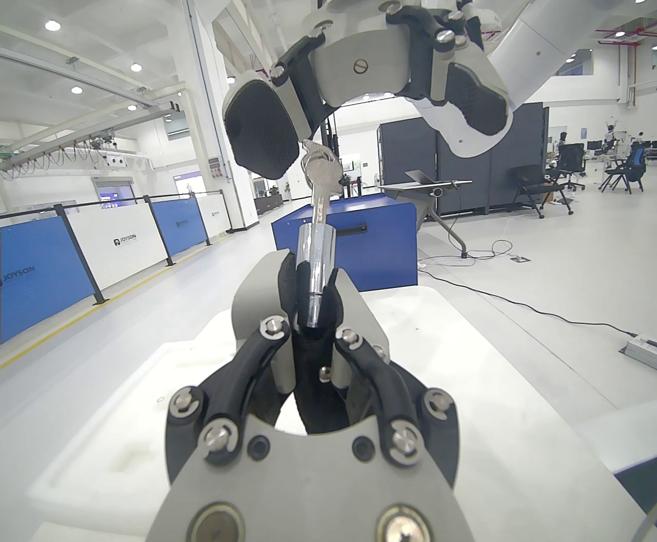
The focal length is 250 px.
(1) depth of the spot at (98, 82)
Solution: Estimated at 438.5 cm.
(2) depth of the chrome cylinder lock @ (316, 256)
Solution: Estimated at 12.4 cm.
(3) depth of the spot at (407, 385)
Solution: Estimated at 7.8 cm.
